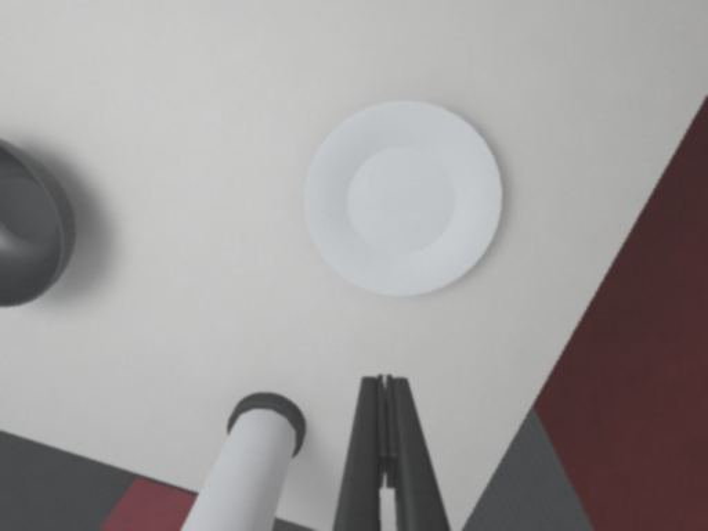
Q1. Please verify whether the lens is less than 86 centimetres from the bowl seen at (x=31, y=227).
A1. yes

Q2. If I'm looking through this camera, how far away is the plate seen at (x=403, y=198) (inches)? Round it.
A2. approximately 16 inches

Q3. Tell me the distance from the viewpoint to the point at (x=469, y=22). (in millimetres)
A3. approximately 356 millimetres

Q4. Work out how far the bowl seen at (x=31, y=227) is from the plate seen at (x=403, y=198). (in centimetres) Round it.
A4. approximately 39 centimetres

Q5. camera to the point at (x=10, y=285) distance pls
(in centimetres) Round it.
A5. approximately 43 centimetres

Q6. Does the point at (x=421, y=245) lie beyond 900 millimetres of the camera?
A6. no

